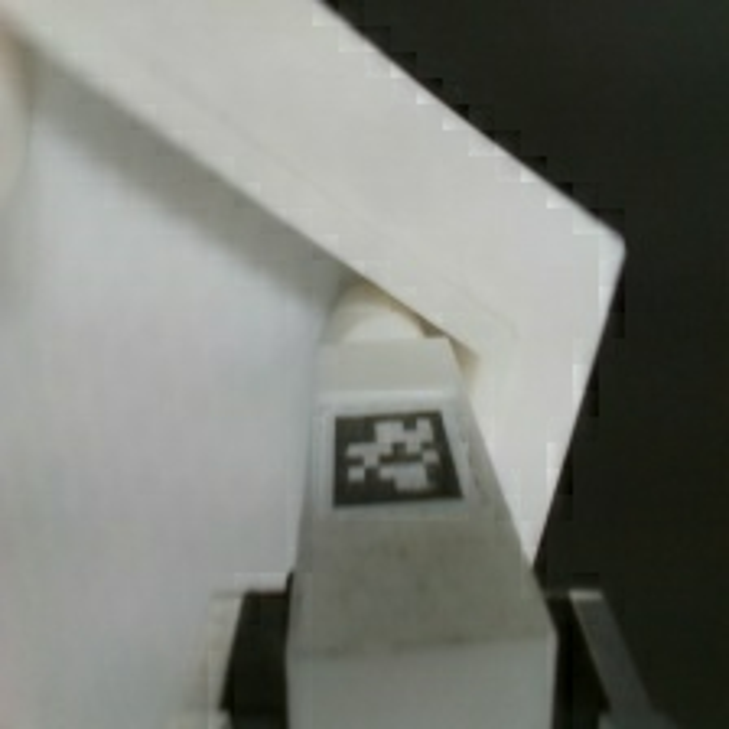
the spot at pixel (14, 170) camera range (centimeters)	13
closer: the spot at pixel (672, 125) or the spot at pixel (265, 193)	spot at pixel (265, 193)
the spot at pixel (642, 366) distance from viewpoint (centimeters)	16
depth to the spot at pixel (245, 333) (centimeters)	15
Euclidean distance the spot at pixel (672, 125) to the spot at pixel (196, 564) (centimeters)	16
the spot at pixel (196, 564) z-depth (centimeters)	16
